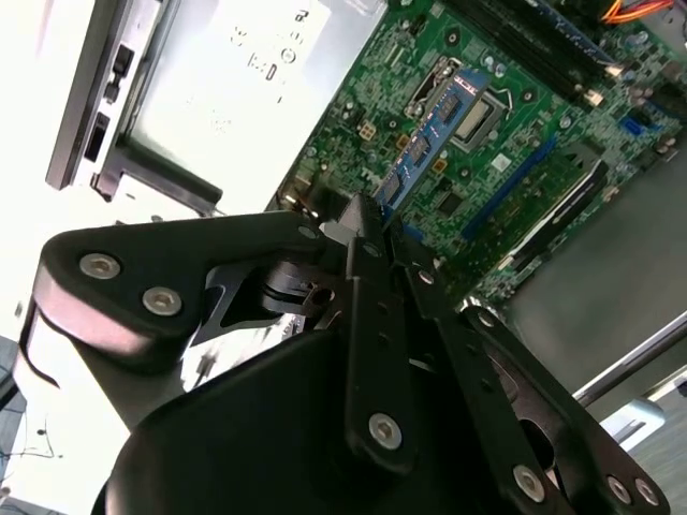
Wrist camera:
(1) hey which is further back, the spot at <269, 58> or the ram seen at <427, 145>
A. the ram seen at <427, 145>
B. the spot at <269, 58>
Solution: B.
